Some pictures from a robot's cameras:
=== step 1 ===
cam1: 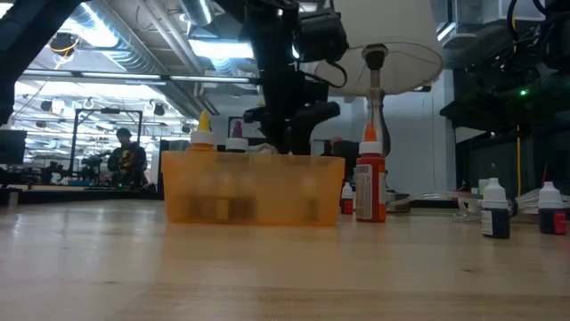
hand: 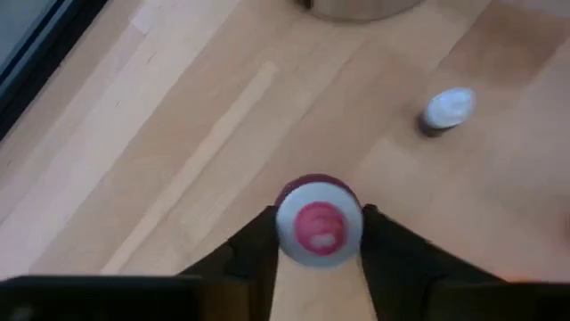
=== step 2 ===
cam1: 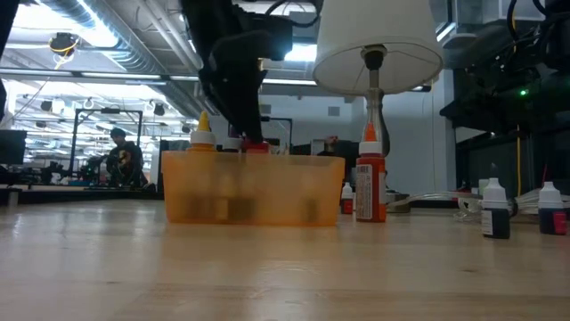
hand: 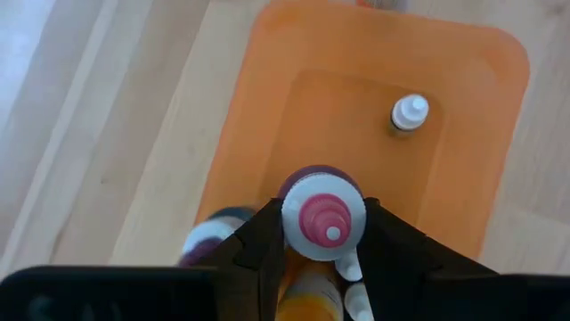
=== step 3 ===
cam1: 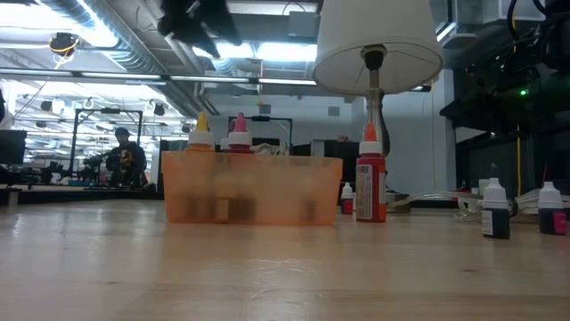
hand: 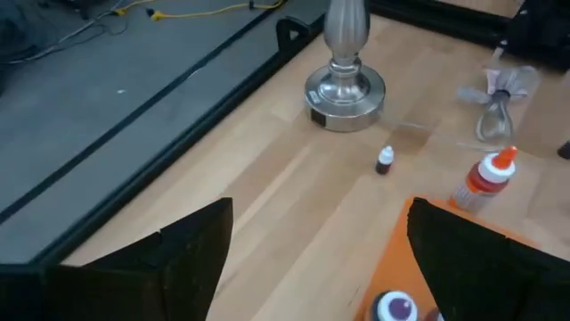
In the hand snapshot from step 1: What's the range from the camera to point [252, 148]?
Roughly 20.3cm from the viewpoint.
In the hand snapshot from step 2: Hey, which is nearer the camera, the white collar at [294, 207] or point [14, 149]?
That would be the white collar at [294, 207].
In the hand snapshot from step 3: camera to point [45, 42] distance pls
I'd estimate 226.3cm.
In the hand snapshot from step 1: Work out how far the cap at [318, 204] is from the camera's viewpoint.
It's about 8.8cm away.
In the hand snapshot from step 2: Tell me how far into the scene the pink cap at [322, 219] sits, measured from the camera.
The pink cap at [322, 219] sits about 8.7cm away.
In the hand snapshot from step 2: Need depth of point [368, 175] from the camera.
Looks like 19.7cm.
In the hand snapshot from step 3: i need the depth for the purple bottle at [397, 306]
I'd say 23.0cm.
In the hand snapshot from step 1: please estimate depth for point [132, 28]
Looks like 23.1cm.
